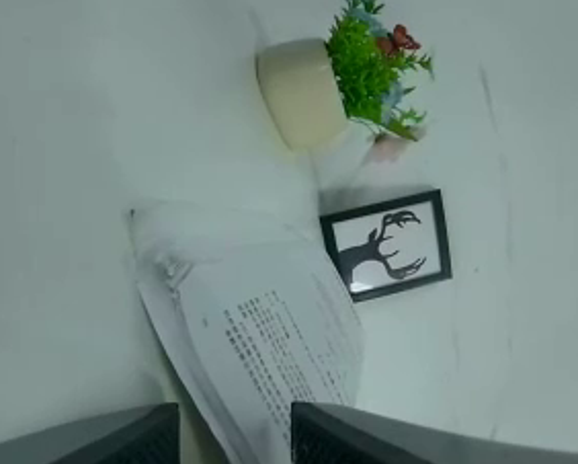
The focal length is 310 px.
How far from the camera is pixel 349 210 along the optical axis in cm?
49.7

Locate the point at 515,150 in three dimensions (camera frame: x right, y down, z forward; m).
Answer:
(0.375, -0.136, 0.464)

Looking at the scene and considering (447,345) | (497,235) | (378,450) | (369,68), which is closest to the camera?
(378,450)

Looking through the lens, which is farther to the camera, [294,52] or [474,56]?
[474,56]

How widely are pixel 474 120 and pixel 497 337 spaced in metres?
0.403

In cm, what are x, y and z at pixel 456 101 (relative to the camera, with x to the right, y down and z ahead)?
(27.0, -20.9, 46.5)

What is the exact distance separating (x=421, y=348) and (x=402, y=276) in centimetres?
18.4

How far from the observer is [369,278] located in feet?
1.679

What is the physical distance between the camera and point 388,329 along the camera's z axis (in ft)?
1.927

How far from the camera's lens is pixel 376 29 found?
28.8cm

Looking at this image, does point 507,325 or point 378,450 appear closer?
point 378,450

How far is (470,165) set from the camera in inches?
19.11

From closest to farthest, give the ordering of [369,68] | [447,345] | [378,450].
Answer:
1. [378,450]
2. [369,68]
3. [447,345]

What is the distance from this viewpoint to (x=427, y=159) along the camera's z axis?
498 mm

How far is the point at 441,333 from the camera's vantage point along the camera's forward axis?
0.567 m

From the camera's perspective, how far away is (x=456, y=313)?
55.2cm

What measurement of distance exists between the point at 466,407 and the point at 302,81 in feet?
2.360

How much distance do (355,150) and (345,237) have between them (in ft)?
0.477

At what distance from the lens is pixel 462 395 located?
0.591 meters

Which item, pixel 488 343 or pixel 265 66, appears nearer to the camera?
pixel 265 66

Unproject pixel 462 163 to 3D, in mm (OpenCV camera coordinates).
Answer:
(285, -114, 487)

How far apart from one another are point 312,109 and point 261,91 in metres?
0.058

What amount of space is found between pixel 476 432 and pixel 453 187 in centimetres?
57.0
